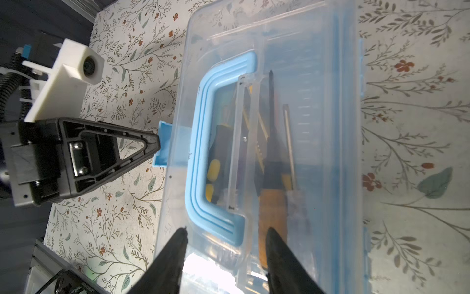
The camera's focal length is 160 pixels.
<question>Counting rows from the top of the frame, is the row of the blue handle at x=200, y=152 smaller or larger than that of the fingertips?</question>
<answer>smaller</answer>
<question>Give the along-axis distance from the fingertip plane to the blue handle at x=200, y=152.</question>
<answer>2 inches</answer>
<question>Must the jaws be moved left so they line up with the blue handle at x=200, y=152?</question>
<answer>yes</answer>
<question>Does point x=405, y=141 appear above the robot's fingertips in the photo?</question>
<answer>yes</answer>
